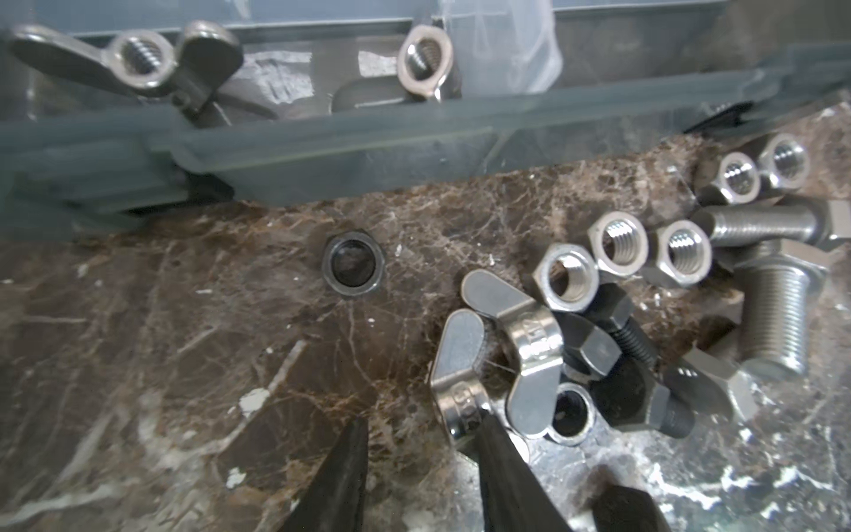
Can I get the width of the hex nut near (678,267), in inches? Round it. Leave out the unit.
1

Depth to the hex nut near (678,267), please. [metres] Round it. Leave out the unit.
0.12

